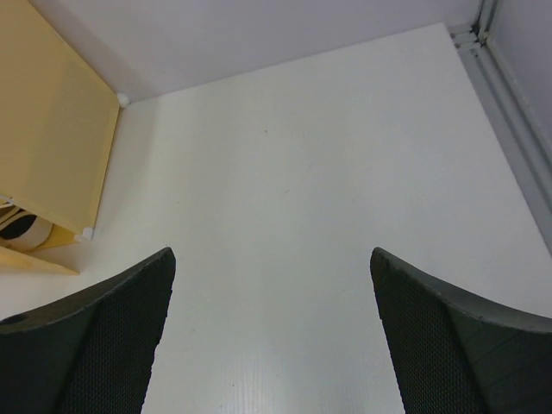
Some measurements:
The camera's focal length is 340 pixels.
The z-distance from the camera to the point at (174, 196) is 62.3 centimeters.
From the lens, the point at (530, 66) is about 53.7 centimeters away.
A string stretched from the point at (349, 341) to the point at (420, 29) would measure 59.8 centimeters.
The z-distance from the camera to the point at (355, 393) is 40.1 centimeters.
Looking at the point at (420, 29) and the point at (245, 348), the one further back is the point at (420, 29).
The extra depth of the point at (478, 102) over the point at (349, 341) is 11.4 centimeters.
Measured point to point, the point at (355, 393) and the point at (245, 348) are 15.3 centimeters apart.
